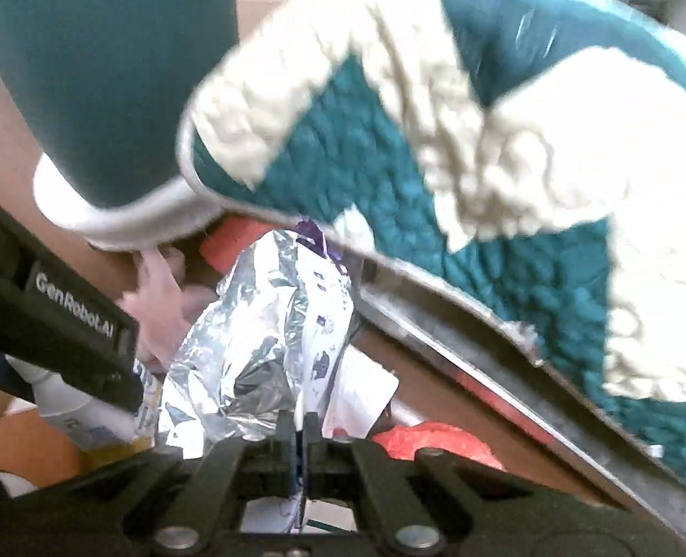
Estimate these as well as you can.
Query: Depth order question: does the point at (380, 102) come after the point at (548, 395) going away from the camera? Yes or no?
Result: No
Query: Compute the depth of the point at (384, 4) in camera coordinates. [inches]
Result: Around 5.9 inches
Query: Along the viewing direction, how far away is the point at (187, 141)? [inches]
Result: Around 9.3 inches
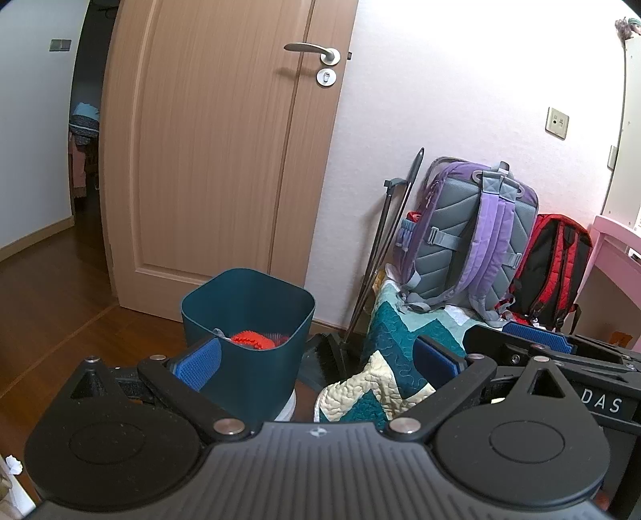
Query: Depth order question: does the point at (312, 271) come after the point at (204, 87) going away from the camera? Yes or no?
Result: Yes
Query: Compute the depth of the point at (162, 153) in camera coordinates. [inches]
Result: Around 32.0 inches
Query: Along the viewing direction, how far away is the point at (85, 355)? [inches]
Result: Around 32.1 inches
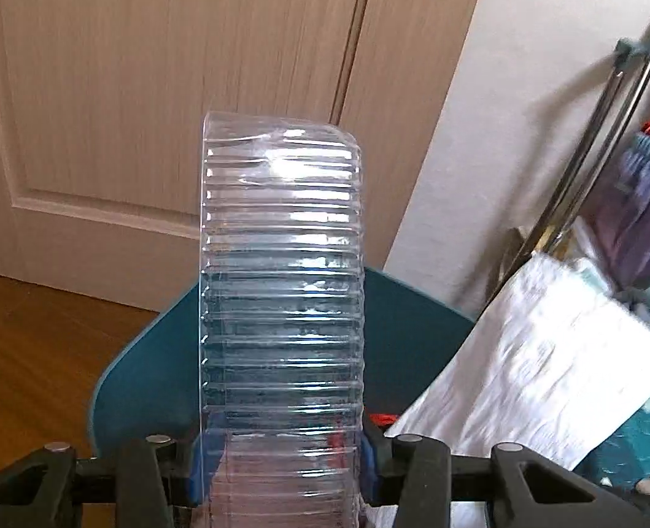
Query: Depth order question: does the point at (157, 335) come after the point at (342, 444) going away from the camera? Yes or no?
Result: Yes
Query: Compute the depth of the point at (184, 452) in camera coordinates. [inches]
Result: Around 3.7 inches
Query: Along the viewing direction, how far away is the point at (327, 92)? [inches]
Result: Around 21.4 inches
